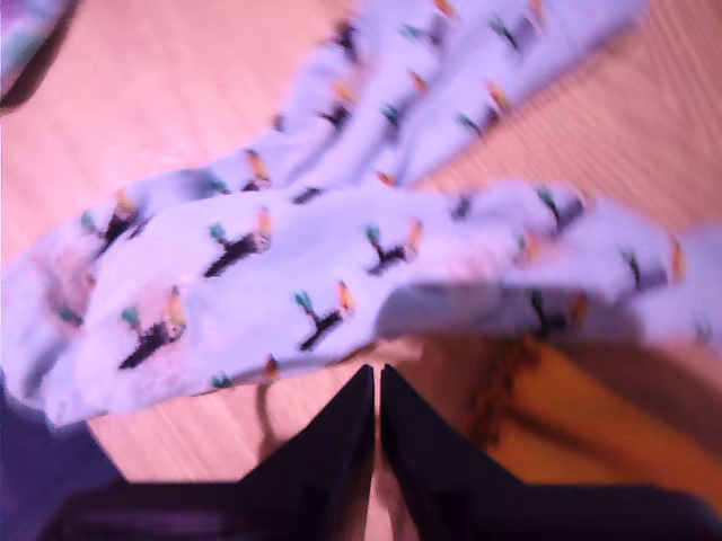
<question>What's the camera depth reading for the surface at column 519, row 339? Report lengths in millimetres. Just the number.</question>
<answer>217</answer>
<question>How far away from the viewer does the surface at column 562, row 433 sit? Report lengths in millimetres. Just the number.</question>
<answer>208</answer>
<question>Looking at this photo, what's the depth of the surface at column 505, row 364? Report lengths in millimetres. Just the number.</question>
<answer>215</answer>
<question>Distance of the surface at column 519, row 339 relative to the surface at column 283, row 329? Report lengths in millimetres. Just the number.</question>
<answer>103</answer>
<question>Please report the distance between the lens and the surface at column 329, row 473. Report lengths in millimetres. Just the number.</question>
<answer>80</answer>
